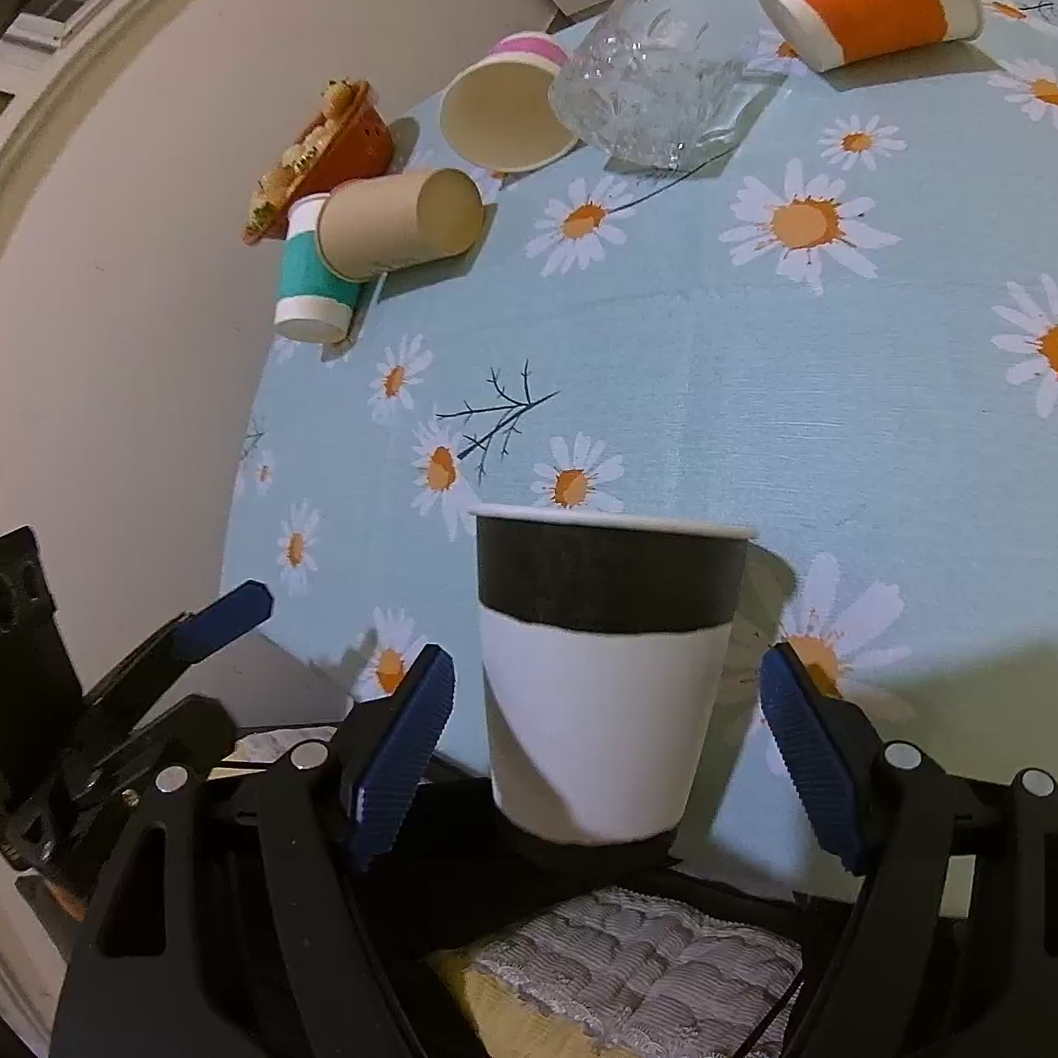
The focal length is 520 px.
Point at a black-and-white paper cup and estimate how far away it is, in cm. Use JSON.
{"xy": [601, 616], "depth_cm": 10.0}
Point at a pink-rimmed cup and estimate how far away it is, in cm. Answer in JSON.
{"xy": [499, 122], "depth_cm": 20.5}
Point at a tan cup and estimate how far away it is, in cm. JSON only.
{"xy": [396, 220], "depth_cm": 21.8}
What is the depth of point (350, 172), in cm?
31.2
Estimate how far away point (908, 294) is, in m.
0.13
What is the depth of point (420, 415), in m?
0.24
